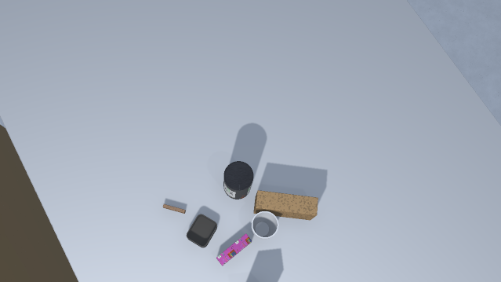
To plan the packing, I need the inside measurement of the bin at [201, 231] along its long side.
approximately 0.06 m

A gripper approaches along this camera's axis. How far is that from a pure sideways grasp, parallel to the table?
approximately 73°

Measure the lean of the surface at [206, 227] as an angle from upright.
approximately 90°

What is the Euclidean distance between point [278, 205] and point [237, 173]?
approximately 0.12 m

